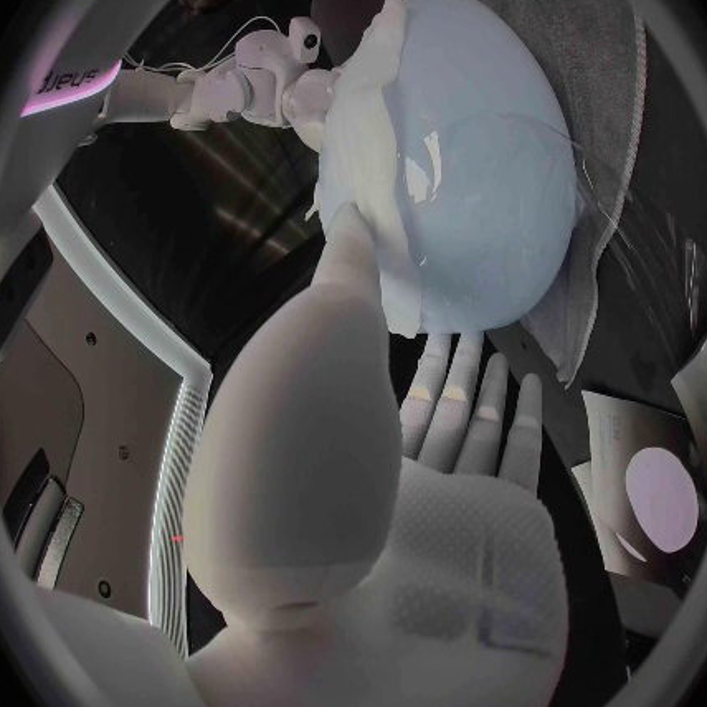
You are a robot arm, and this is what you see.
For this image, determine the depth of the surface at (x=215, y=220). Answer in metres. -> approx. 0.957 metres
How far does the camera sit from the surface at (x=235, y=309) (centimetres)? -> approx. 135.6 centimetres
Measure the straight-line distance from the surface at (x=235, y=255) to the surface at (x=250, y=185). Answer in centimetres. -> approx. 35.3 centimetres
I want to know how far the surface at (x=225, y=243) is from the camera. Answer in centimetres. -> approx. 105.4 centimetres
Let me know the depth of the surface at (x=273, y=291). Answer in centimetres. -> approx. 130.4 centimetres
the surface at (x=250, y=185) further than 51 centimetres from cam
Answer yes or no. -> yes
